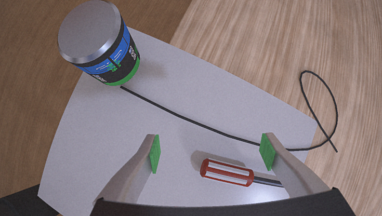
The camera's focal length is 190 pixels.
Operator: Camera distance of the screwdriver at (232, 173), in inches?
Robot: 9.2 in
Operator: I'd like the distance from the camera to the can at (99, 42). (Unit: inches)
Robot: 6.1 in
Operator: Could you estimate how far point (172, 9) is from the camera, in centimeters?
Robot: 116.8 cm
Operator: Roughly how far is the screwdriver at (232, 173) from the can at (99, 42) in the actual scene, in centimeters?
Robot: 21.5 cm
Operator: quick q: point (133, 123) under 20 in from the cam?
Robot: yes
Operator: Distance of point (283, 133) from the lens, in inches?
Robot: 10.6 in
